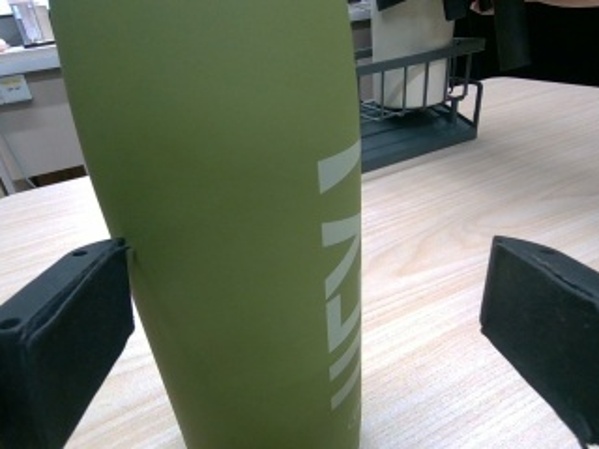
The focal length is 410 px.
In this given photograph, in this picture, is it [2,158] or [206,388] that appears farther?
[2,158]

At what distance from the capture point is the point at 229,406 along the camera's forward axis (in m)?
0.108

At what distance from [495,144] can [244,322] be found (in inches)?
17.17

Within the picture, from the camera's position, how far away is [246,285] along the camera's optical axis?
0.295 ft

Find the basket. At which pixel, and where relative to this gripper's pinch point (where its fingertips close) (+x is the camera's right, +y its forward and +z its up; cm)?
(412, 120), offset (12.4, 35.3, 12.5)

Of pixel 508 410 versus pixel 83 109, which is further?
pixel 508 410

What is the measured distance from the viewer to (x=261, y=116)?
7.7cm

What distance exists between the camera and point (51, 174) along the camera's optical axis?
166.4 centimetres

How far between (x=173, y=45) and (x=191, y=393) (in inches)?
3.47

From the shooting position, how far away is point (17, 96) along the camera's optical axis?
4.274 feet

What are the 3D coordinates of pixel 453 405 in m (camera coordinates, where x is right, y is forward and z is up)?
(0.067, 0.181, -0.079)

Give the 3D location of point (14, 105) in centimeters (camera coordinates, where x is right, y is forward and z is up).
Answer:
(-97.4, 132.0, 40.6)

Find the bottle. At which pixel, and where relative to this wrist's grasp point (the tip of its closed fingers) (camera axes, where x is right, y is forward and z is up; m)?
(225, 204), offset (-0.018, -0.033, 0.012)

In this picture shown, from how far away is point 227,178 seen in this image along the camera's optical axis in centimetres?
7.9

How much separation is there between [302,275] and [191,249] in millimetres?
26

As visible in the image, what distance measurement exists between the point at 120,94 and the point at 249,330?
0.058 metres

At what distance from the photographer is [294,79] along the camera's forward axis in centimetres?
7.7

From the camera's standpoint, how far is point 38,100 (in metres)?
1.345

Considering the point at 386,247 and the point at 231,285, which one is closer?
the point at 231,285
